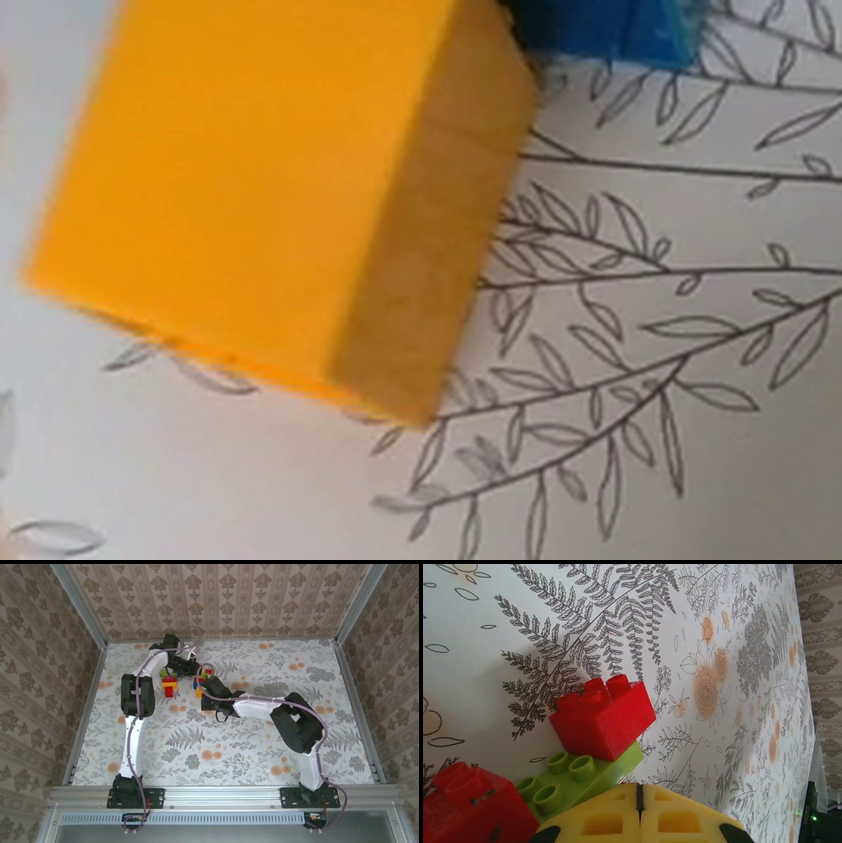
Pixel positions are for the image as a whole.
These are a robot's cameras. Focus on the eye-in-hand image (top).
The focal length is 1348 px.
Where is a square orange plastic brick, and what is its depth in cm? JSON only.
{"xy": [286, 152], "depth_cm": 11.5}
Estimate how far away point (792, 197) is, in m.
0.13
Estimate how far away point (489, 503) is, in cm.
13.5
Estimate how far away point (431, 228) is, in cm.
12.2
